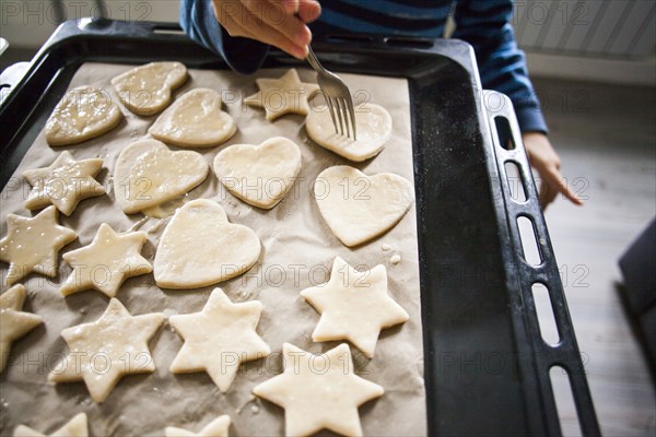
[request] Does the width of the heart-shaped cookie dough at (203, 248) exceed 5 inches?
[reply] no
[request] wondering how long the rolled dough piece at (107, 350) is
Measure in inches.
[reply] 3.1
